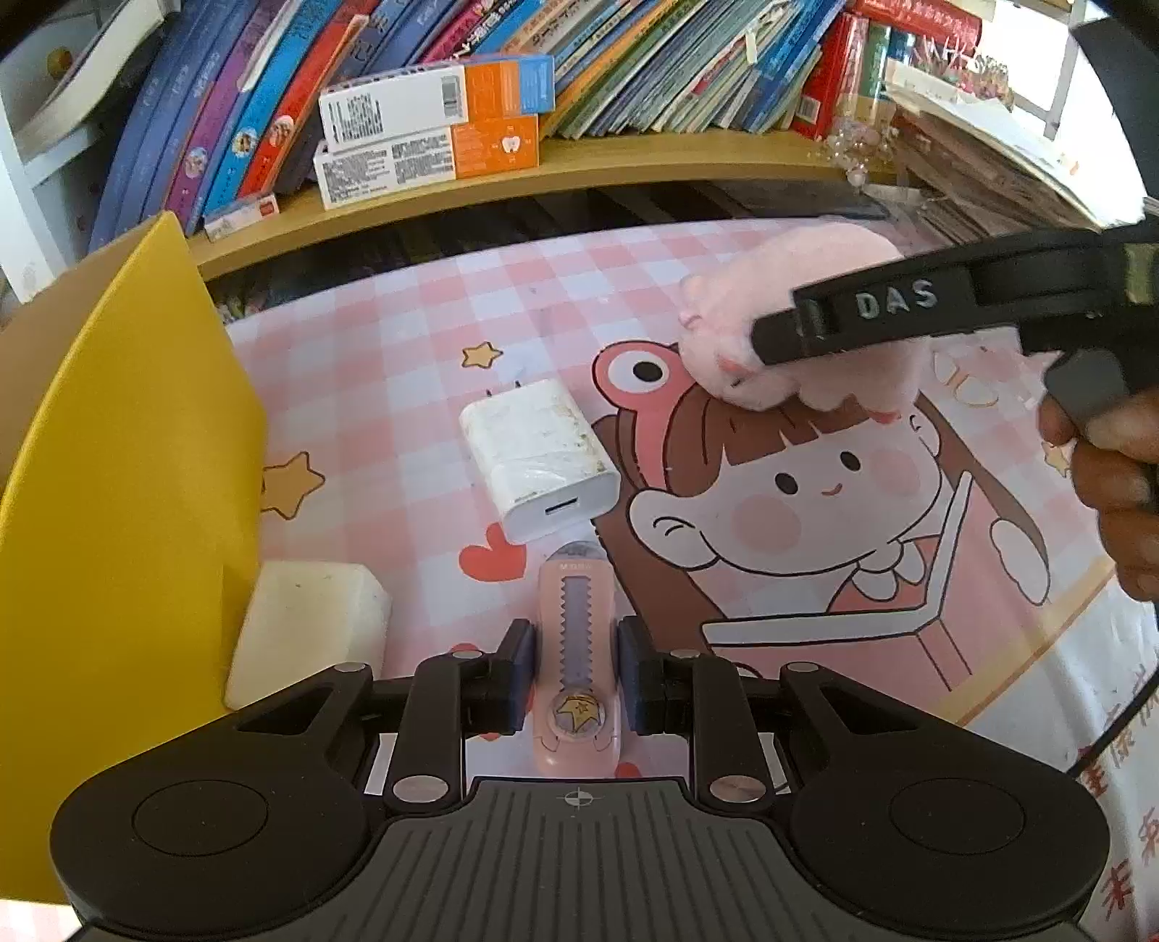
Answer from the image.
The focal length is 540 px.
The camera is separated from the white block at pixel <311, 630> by 5.5 in.
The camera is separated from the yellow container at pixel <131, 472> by 4.2 in.
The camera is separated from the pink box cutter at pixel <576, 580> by 6.1 in.
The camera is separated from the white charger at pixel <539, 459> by 7.2 in.
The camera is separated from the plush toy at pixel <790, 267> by 7.1 in.
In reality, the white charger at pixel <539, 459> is 1.6 in wide.
